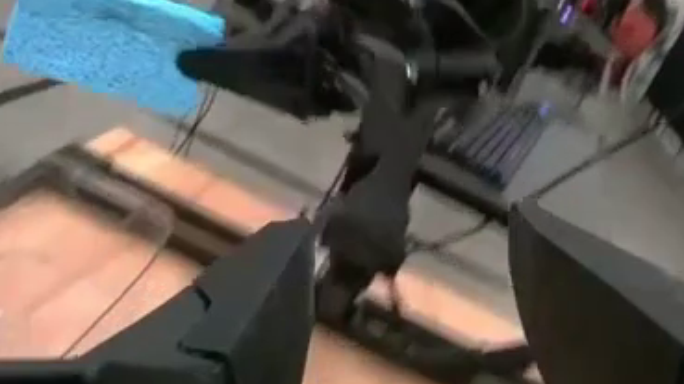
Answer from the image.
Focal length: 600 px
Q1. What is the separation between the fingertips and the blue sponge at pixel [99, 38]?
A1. around 26.9 cm

